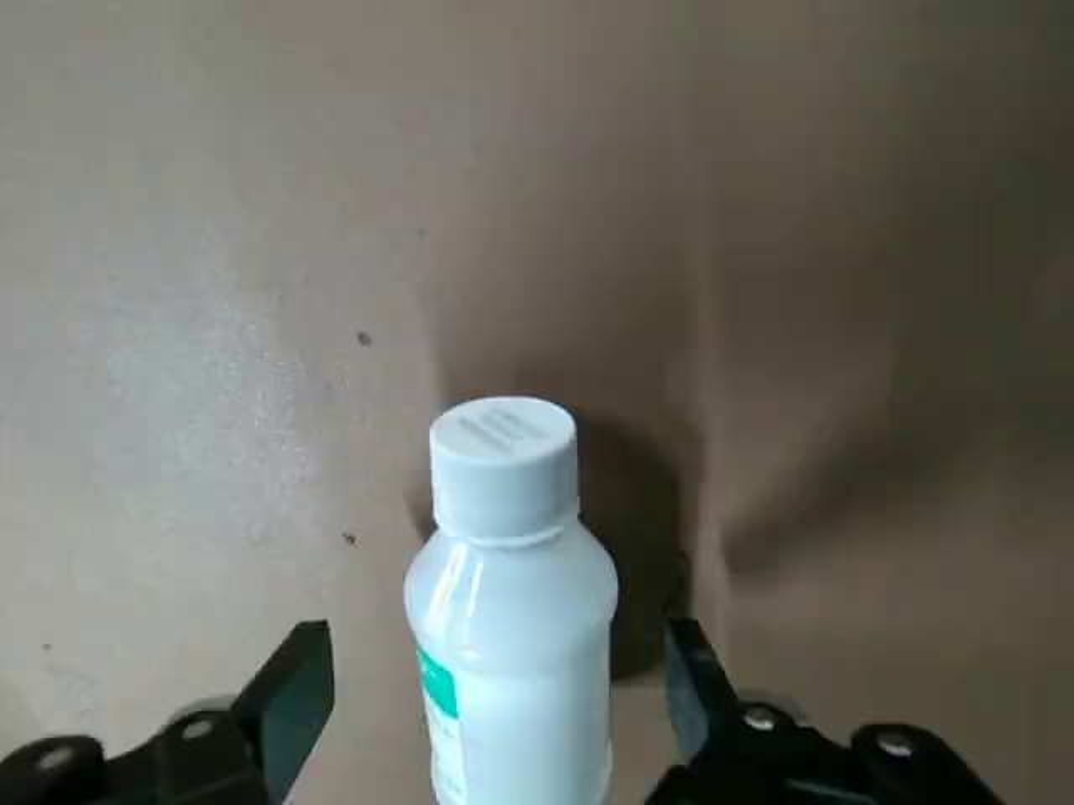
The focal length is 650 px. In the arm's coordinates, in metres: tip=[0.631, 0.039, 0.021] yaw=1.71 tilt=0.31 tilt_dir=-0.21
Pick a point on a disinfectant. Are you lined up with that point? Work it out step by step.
Disinfectant: pixel (507, 621)
Spot straight below the gripper: (503, 632)
Gap right in the image ~ 0.006 m
Gap up in the image ~ 0.025 m
Image right, in the arm's axes = (cos(yaw), sin(yaw)) = (cos(1.71), sin(1.71)) = (-0.139, 0.990)
Image up, in the arm's axes = (-sin(yaw), cos(yaw)) = (-0.990, -0.139)
Move = gap right * image right + gap up * image up = 0.006 * (-0.139, 0.990) + 0.025 * (-0.990, -0.139) = (-0.026, 0.002) m
Target = tip + move = (0.631, 0.039) + (-0.026, 0.002) = (0.605, 0.041) m
Distance to move = sqrt((-0.026)**2 + 0.002**2) = 0.026 m
Lined up (within 0.02 m)? 0.026 >= 0.02, so no
